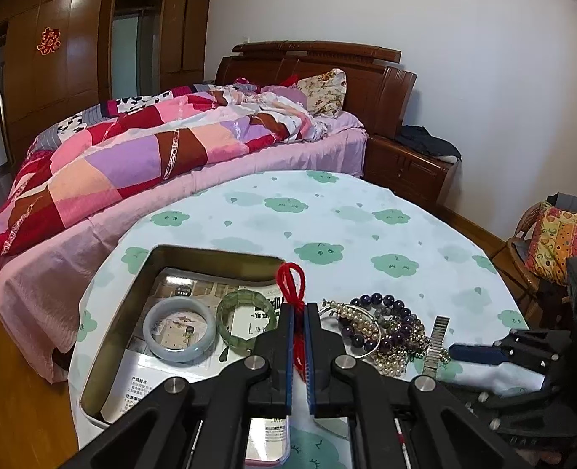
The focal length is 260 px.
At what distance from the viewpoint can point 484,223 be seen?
1.447m

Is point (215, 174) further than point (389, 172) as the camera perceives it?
No

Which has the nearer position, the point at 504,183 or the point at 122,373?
the point at 122,373

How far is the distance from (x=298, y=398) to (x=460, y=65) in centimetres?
189.7

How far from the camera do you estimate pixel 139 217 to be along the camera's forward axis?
0.693 m

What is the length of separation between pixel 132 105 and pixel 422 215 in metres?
2.013

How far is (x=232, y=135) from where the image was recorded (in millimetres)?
1010

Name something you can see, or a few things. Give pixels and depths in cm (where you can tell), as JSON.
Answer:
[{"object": "pale bluish bangle", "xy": [179, 329]}, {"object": "bench", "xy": [335, 223], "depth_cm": 40.4}, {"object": "green bangle", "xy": [247, 319]}]

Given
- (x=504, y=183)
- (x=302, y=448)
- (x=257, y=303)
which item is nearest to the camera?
(x=302, y=448)

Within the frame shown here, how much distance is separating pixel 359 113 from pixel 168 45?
254.2cm

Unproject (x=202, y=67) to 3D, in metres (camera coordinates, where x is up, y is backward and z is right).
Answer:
(2.271, -2.853, -1.173)

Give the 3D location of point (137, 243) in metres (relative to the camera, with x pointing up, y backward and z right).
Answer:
(-0.011, -0.318, -0.212)

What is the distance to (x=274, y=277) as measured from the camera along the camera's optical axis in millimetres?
288

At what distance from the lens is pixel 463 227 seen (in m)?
1.560

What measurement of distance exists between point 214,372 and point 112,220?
2.124 feet

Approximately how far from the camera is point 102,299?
0.236 metres

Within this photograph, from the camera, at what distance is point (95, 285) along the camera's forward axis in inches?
9.81

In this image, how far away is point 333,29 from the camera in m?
1.587
